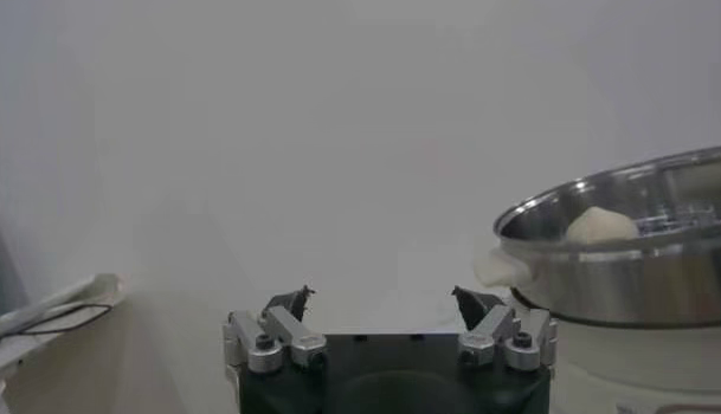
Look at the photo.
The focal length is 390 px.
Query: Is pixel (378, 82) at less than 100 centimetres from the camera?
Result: yes
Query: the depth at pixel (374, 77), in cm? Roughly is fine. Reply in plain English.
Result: It's roughly 65 centimetres from the lens.
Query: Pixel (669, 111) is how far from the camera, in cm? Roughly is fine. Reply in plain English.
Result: Maybe 68 centimetres.
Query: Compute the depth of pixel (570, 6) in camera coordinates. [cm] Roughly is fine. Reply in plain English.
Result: Roughly 64 centimetres from the viewpoint.
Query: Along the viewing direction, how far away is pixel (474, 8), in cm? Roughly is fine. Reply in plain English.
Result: 64 centimetres or so.
